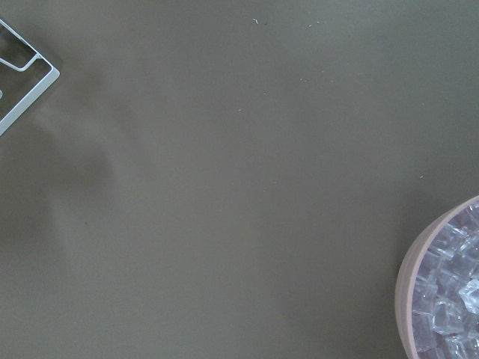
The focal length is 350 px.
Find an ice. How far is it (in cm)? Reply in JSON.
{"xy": [469, 293], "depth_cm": 27.9}
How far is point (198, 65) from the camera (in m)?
0.380
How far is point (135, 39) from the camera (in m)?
0.385
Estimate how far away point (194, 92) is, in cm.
37.5
